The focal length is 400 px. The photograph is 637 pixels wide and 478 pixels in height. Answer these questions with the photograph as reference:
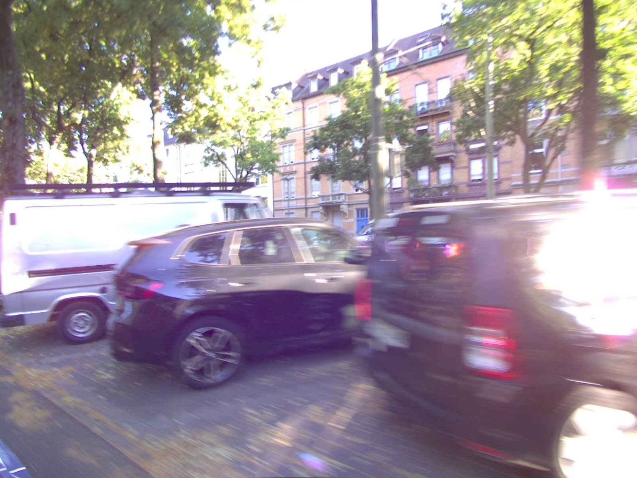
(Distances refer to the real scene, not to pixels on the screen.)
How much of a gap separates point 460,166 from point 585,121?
27.9 m

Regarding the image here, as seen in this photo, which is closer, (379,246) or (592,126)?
(379,246)

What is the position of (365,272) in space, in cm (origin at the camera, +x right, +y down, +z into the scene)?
(38, 26, 321)

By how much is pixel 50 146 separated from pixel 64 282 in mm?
20917

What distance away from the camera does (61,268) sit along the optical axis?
538 cm

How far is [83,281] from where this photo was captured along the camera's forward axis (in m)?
5.50

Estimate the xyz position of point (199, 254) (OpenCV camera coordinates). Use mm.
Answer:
(-1234, 154, 4066)

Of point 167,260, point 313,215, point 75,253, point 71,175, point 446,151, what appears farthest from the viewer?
point 71,175

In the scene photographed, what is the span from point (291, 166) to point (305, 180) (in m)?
2.51

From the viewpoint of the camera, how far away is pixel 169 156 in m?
56.0

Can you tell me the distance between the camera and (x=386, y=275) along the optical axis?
3131 mm

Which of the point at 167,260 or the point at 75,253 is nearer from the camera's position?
the point at 167,260

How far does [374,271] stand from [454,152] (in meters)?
32.8

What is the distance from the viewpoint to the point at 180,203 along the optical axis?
6.12 metres

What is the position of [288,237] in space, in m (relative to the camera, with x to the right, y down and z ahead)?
(-0.33, -0.01, 4.31)

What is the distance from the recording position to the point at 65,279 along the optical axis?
17.7 ft

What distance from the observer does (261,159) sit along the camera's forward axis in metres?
25.4

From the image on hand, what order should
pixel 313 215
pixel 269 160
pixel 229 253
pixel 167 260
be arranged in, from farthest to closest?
pixel 269 160 > pixel 313 215 > pixel 229 253 > pixel 167 260

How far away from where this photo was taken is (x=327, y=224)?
14.7ft

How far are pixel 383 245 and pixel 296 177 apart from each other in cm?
4044

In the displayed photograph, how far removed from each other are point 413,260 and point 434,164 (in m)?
23.6

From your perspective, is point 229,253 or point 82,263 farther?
point 82,263

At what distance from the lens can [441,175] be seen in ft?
112
